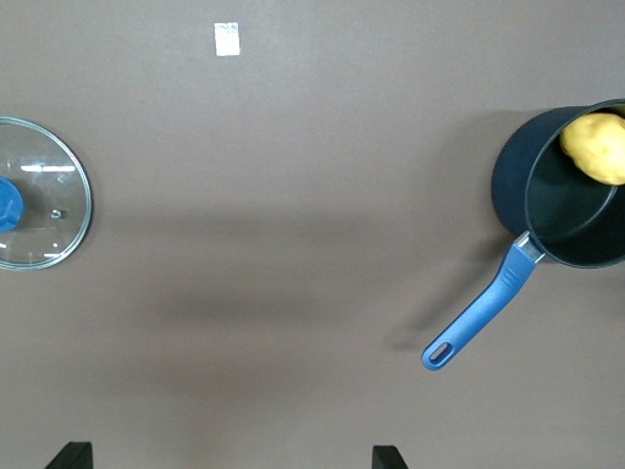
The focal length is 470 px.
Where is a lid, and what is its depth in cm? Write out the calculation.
Location: (12, 210)
Endpoints: (11, 117), (11, 269)
Apparent size = 269 − 117 = 152 px
True size ≈ 16.9 cm
Depth = focal length × true size / apparent size = 470 × 16.9 / 152 = 52.3 cm
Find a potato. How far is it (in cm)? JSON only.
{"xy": [603, 147], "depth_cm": 48.0}
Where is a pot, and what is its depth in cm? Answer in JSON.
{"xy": [553, 202], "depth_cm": 55.6}
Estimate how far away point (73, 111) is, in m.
0.500
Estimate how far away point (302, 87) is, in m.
0.503
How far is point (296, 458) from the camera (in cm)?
65.4
